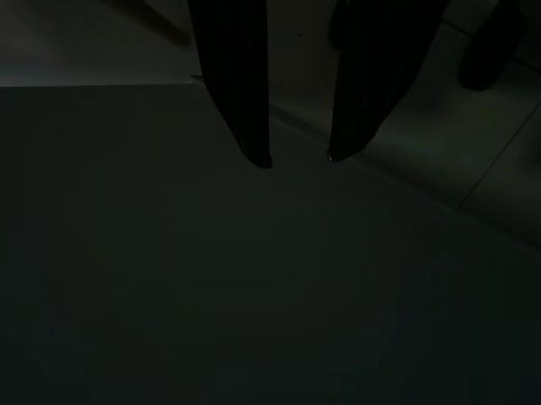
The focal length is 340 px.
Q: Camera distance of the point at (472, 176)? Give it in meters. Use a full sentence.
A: In this image, the depth of the point at (472, 176) is roughly 0.635 m.
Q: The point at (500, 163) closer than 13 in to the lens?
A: No
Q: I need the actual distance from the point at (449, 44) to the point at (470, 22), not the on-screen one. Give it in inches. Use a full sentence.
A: A string stretched from the point at (449, 44) to the point at (470, 22) would measure 1.6 in.
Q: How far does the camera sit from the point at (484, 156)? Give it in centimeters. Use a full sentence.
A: The depth of the point at (484, 156) is 61.9 cm.
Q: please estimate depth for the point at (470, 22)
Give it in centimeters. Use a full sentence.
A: Relative to the camera, the point at (470, 22) sits at a depth of 54.9 cm.
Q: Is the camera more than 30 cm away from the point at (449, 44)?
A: Yes
